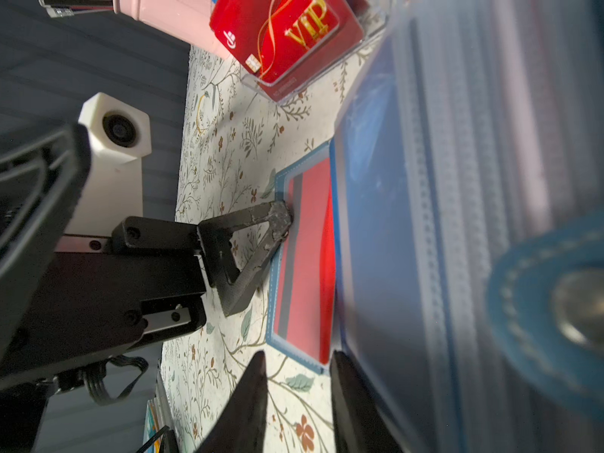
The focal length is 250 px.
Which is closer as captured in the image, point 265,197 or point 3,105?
point 265,197

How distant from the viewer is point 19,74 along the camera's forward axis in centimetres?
44.1

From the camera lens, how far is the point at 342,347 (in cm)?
8.8

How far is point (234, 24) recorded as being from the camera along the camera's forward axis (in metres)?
0.144

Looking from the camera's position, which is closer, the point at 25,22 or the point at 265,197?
the point at 265,197

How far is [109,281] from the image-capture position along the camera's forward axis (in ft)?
0.425

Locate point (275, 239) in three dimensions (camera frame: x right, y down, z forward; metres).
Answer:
(-0.016, 0.007, 0.152)

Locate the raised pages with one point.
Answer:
(441,235)

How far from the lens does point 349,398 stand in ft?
0.231

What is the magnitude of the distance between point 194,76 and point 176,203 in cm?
25.8

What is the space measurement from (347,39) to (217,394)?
0.287 metres

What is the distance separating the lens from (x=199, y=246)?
0.182m

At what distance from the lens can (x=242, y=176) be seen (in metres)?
0.237

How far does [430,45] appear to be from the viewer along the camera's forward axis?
2.07 inches

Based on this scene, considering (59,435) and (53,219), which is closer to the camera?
(53,219)

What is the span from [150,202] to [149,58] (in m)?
0.300

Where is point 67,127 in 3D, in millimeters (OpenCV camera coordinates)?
(-62, -25, 67)

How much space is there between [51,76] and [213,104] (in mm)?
379
